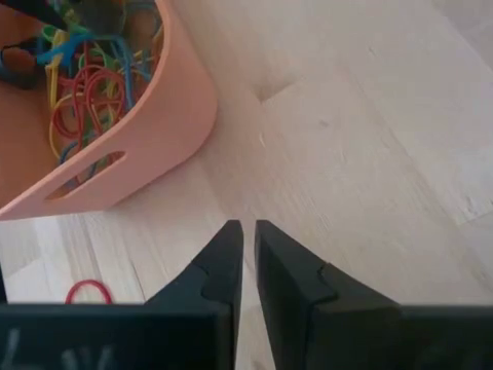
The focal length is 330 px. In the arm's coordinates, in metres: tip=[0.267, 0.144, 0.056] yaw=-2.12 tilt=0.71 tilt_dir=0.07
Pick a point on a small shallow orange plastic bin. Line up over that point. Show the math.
Small shallow orange plastic bin: pixel (161, 132)
Where the gripper would land: (295, 244)
Offset right in the picture ~ -0.044 m
Offset up in the picture ~ 0.048 m
Picture right, in the arm's axes = (cos(yaw), sin(yaw)) = (cos(-2.12), sin(-2.12)) = (-0.522, -0.853)
Picture up, in the arm's axes = (-sin(yaw), cos(yaw)) = (0.853, -0.522)
Move = offset right * picture right + offset up * picture up = -0.044 * (-0.522, -0.853) + 0.048 * (0.853, -0.522) = (0.064, 0.012) m
New position = tip + move = (0.267, 0.144) + (0.064, 0.012) = (0.331, 0.156) m
Distance to move = sqrt(0.064**2 + 0.012**2) = 0.065 m
Already lined up (within 0.02 m)? 0.065 >= 0.02, so no
